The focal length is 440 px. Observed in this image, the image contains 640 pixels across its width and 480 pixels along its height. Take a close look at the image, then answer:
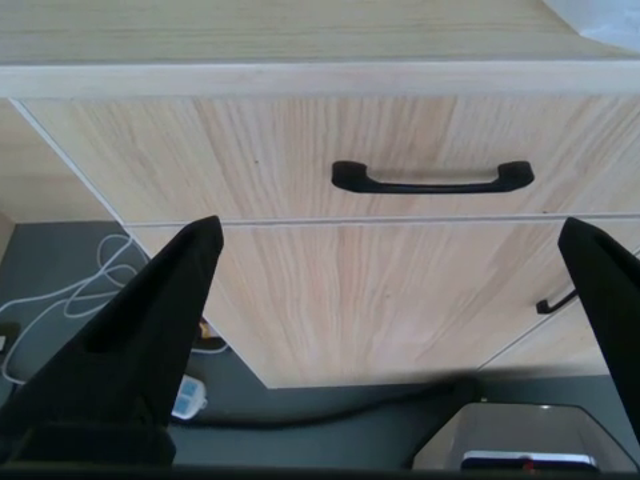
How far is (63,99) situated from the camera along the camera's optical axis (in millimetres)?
232

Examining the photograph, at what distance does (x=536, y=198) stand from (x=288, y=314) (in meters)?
0.30

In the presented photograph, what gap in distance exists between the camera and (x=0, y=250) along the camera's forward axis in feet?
3.52

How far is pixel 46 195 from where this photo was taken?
102.0 centimetres

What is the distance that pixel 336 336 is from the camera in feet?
1.95

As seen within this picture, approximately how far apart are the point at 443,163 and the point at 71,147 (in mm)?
216

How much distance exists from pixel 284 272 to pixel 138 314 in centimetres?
31.8

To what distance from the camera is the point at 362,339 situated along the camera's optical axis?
612mm

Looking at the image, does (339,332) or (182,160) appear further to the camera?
(339,332)

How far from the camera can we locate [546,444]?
716 mm

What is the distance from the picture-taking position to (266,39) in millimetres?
218

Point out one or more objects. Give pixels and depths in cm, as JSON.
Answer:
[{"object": "black handle", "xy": [432, 188], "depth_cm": 27.0}]

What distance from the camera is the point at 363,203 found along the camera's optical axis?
313 mm

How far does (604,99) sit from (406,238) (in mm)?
173

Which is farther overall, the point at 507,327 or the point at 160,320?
the point at 507,327

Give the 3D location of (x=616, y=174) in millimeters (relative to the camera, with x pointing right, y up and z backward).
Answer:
(200, 45, -280)

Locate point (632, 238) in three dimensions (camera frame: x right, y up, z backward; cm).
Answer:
(27.2, 0.2, -35.9)

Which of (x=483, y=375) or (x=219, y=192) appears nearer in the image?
(x=219, y=192)
